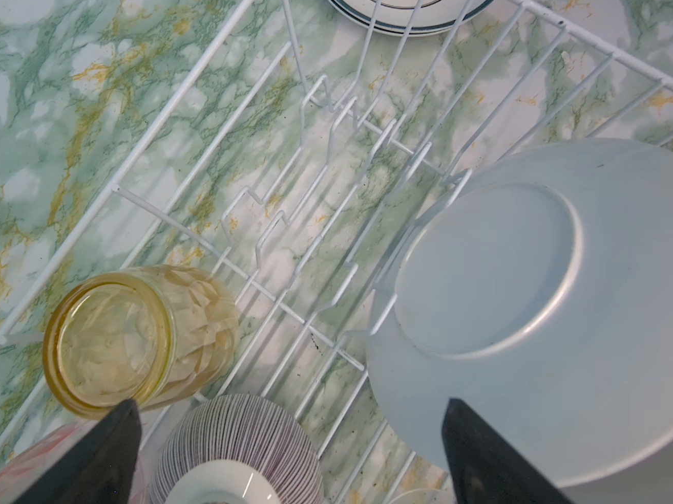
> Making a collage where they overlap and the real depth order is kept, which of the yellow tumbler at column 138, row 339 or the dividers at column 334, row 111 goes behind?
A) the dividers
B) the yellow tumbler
A
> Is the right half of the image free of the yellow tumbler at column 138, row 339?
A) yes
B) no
A
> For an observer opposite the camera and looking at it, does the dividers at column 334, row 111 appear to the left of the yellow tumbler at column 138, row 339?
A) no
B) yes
B
